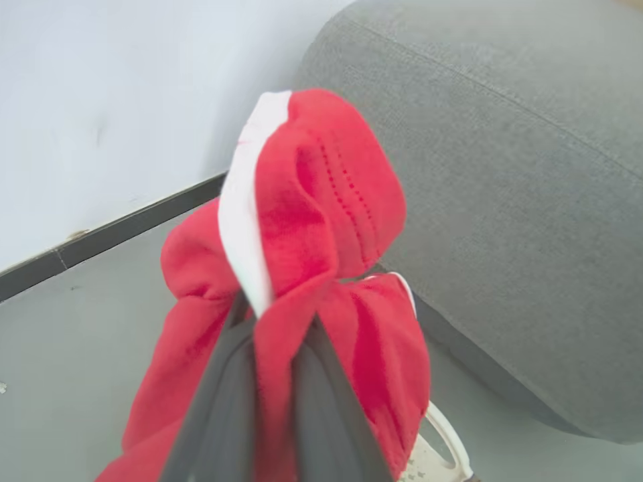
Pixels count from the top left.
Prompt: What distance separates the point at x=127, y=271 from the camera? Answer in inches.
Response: 17.1

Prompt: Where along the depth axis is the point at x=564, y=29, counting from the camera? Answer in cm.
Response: 34.2

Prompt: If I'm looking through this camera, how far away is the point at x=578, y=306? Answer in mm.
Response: 300

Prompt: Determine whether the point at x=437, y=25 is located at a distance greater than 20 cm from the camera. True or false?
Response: True.

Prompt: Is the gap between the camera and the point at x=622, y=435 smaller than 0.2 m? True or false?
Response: False.

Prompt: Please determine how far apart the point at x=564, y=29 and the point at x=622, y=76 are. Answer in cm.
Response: 8.5

